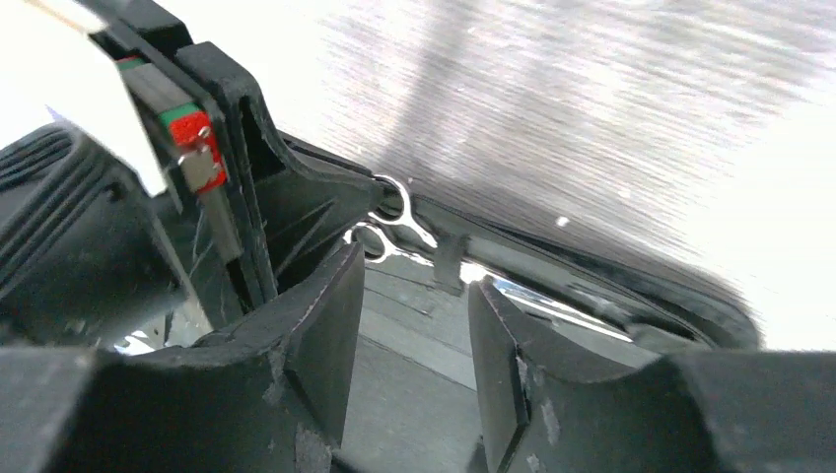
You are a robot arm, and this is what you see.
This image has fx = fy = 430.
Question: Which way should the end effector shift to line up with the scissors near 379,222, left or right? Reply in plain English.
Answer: Left, as far as I can tell.

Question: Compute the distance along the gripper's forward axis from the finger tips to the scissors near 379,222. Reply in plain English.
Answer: 7.0cm ahead.

